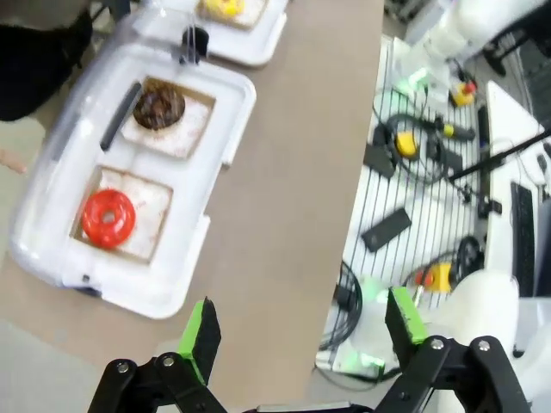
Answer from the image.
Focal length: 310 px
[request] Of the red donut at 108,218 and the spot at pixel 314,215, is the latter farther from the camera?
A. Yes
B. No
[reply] A. Yes
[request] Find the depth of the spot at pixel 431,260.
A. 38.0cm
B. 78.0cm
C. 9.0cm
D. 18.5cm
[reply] B. 78.0cm
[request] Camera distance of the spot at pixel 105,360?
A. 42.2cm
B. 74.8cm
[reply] A. 42.2cm
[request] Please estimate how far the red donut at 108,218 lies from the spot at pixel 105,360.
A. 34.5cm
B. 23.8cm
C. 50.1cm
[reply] B. 23.8cm
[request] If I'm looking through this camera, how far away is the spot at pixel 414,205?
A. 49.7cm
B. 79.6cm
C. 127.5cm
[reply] B. 79.6cm
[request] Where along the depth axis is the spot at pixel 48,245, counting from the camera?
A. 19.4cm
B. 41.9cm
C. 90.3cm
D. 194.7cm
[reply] B. 41.9cm
